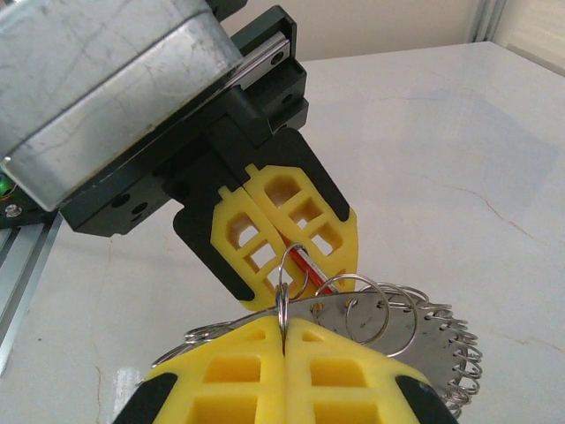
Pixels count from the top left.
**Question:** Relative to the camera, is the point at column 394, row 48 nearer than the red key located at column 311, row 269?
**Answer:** Nope

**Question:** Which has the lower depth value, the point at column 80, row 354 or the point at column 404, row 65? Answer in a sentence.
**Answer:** The nearer one is the point at column 80, row 354.

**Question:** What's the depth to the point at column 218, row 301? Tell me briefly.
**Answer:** Estimated at 0.265 metres.

